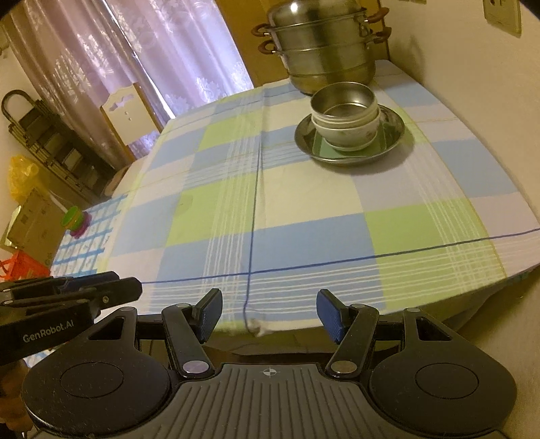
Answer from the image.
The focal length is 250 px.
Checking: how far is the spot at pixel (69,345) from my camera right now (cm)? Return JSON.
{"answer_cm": 5.3}
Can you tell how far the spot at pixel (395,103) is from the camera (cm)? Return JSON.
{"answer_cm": 49.6}
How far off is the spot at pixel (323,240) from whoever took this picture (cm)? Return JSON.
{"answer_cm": 35.1}
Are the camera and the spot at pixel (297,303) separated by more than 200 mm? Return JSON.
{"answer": true}
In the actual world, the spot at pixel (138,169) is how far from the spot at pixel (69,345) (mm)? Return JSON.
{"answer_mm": 1736}
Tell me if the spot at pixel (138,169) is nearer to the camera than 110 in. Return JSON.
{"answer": true}
